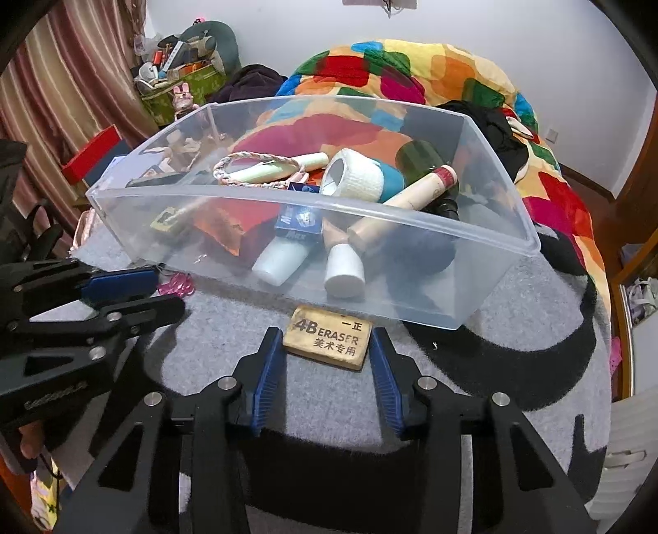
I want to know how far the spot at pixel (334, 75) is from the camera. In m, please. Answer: 0.542
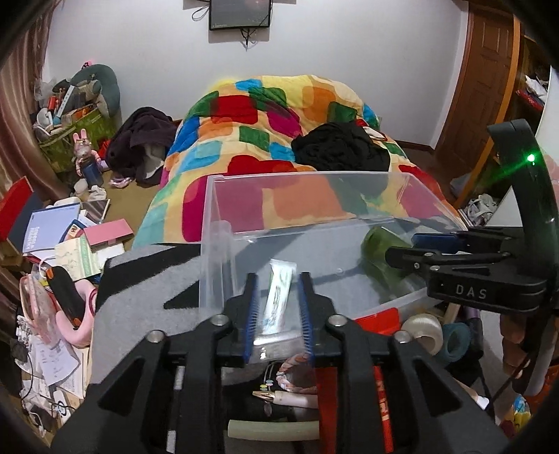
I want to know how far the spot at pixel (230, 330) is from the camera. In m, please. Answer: 0.072
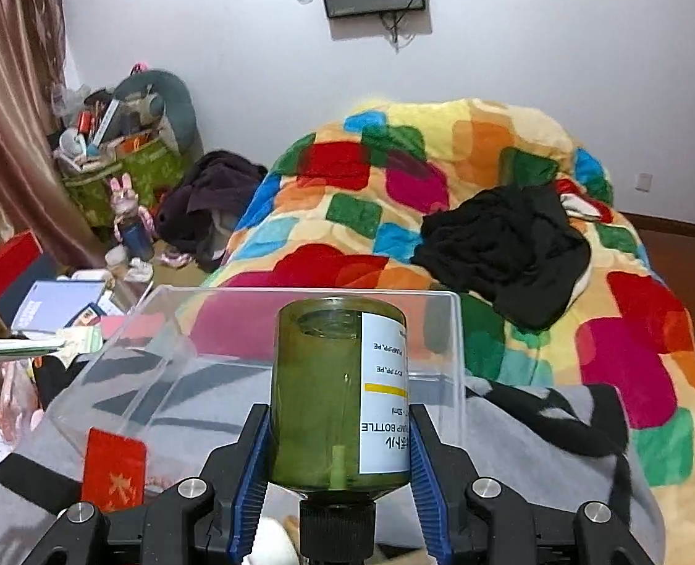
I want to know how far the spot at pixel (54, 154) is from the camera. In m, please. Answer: 1.457
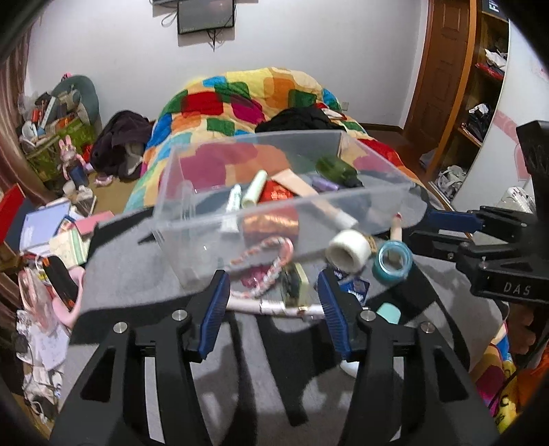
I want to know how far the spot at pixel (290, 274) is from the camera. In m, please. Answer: 0.163
